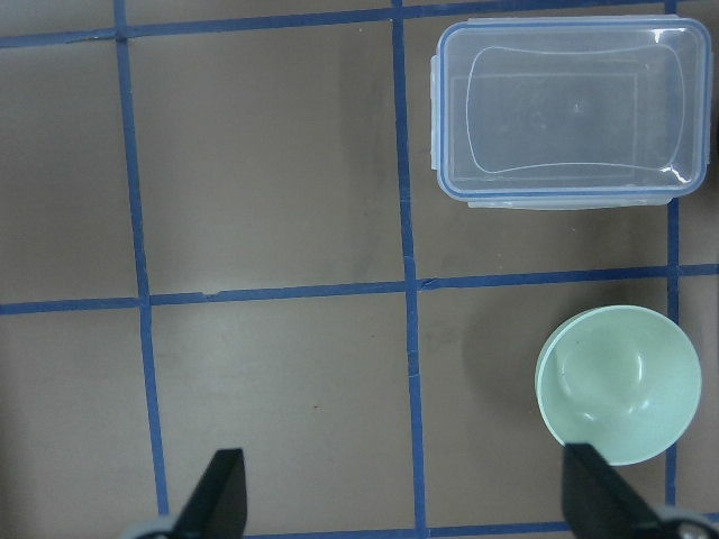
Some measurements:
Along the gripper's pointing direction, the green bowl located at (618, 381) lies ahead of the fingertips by 309 millimeters.
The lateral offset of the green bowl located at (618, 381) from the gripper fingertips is 221 millimeters right.
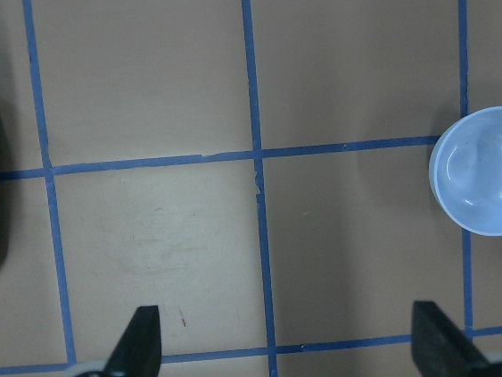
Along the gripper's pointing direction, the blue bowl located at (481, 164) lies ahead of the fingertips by 326 millimeters.
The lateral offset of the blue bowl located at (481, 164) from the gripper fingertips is 253 millimeters right.
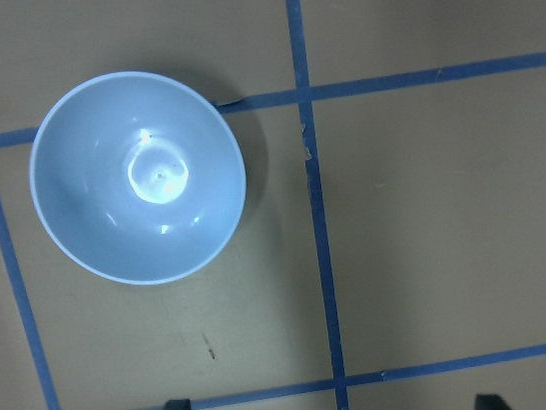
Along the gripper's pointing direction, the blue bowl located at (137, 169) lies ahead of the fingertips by 196 millimeters.
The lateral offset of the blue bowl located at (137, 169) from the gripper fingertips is 131 millimeters left.
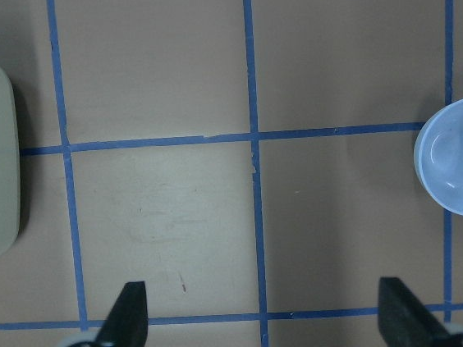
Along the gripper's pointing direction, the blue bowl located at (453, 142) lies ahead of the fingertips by 318 millimeters.
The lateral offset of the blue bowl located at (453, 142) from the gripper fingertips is 261 millimeters right.
